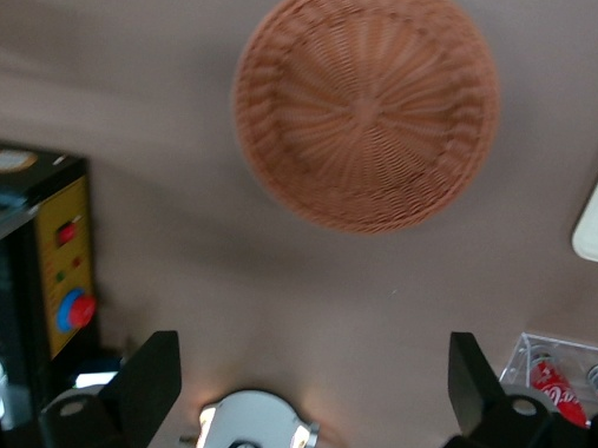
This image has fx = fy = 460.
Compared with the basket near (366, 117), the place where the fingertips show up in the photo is lower.
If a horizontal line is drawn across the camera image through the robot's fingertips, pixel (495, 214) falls above it.
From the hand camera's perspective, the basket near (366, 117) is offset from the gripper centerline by 7.7 centimeters up.
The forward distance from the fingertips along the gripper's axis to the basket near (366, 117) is 40.7 centimeters.
